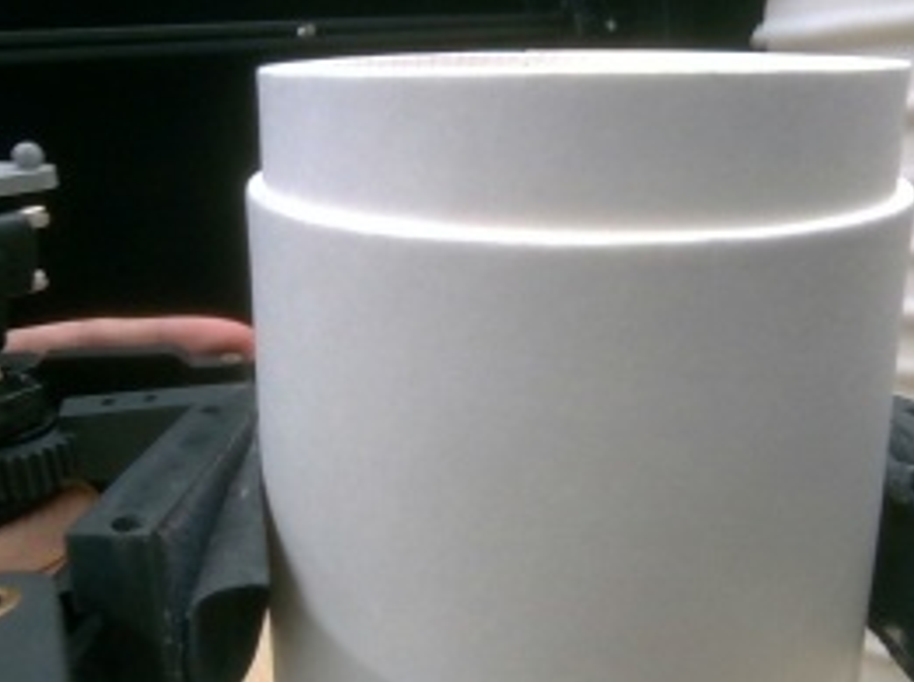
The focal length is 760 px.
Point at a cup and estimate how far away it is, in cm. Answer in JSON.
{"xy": [583, 445], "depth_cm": 5.6}
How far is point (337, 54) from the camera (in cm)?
126.4
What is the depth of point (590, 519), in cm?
5.8
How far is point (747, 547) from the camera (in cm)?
6.1
